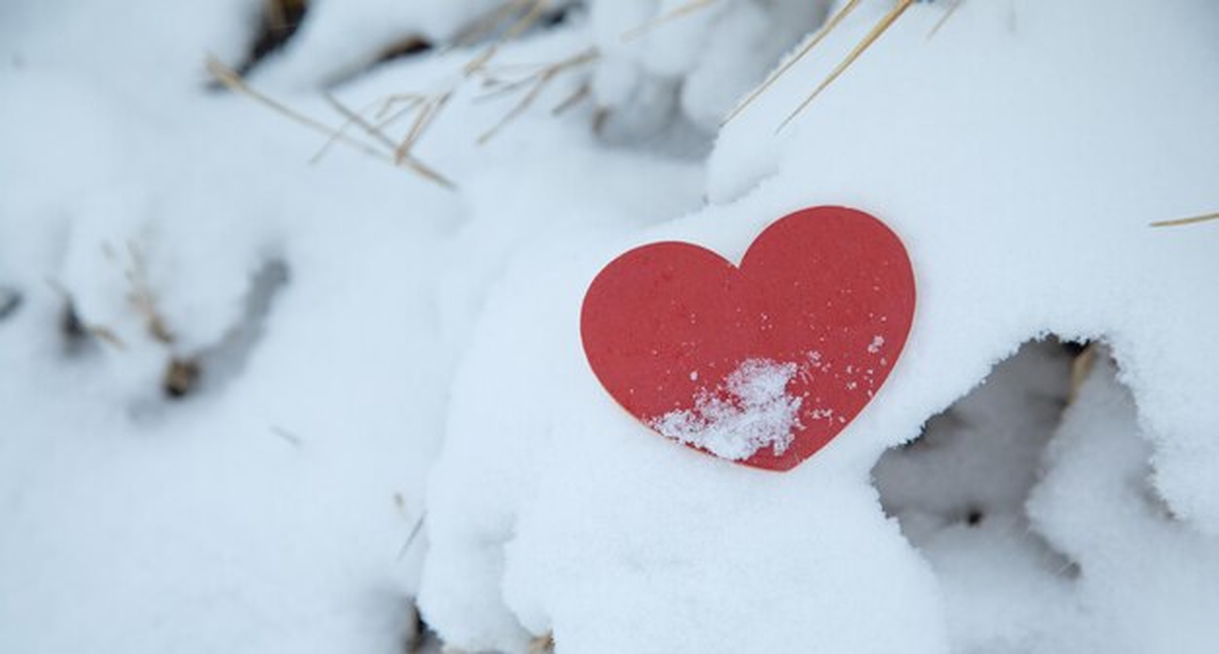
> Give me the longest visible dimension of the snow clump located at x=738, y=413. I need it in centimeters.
~3.7 centimeters.
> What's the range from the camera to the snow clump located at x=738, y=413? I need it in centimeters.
~33.2 centimeters.
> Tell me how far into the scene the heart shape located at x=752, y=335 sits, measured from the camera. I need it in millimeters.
~335 millimeters.
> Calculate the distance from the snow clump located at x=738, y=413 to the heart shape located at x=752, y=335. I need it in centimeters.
~2.2 centimeters.
